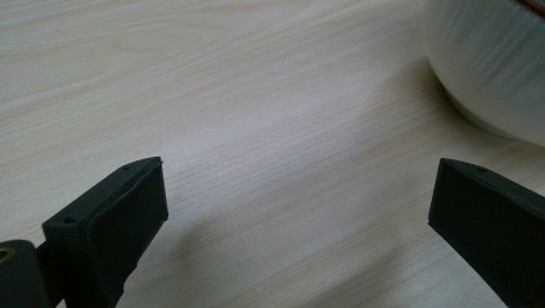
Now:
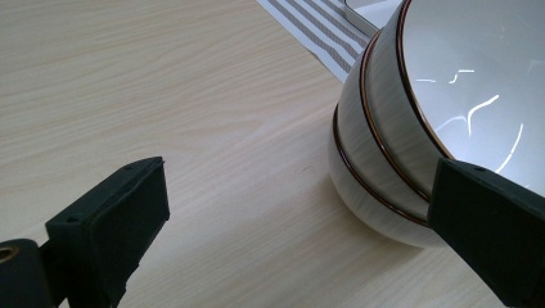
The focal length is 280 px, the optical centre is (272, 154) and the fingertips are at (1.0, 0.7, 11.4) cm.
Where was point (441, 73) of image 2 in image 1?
out of view
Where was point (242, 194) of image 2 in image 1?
[283, 83]
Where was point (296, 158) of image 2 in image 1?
[360, 45]
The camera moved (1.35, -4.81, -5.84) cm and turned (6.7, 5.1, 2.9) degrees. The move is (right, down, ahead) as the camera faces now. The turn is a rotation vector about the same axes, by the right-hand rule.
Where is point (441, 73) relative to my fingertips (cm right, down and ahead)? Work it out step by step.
In image 1: out of view, so can't triangulate
Estimated depth ≈ 15.1 cm
Right of the camera = (x − centre x) × depth ÷ focal length = (441 − 272) × 15.1 ÷ 280 = 9.1 cm
Down from the camera = (y − centre y) × depth ÷ focal length = (73 − 154) × 15.1 ÷ 280 = -4.4 cm
Offset = (right, down, depth) − fingertips = (9.1, -4.4, 15.1) − (1.0, 0.7, 11.4) = (8.1, -5.1, 3.7) cm
If I closed now, would that point be between the fingertips? no
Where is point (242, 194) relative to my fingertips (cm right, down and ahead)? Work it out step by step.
In image 1: (283, 83)
Lens distortion: small
With the camera's turn undone = (283, 83) rotated by (-6.7, -5.1, -2.9) degrees = (255, 117)
Shift in y = 117 − 194 = -77 px
Pixels from centre = 117 − 154 = -37 px
Depth = (focal length × move down − pixels from centre × move ahead) ÷ shift = (280 × (-4.81) − (-37) × (-5.84)) ÷ (-77) = (-1346.8 − 216.08) ÷ (-77) = -1562.88 ÷ (-77) = 20.3 cm
Right of the camera = (x − centre x) × depth ÷ focal length = (242 − 272) × 20.3 ÷ 280 = -2.2 cm
Down from the camera = (y − centre y) × depth ÷ focal length = (194 − 154) × 20.3 ÷ 280 = 2.9 cm
Offset = (right, down, depth) − fingertips = (-2.2, 2.9, 20.3) − (1.0, 0.7, 11.4) = (-3.2, 2.2, 8.9) cm
If I closed now, would that point be between the fingertips? no
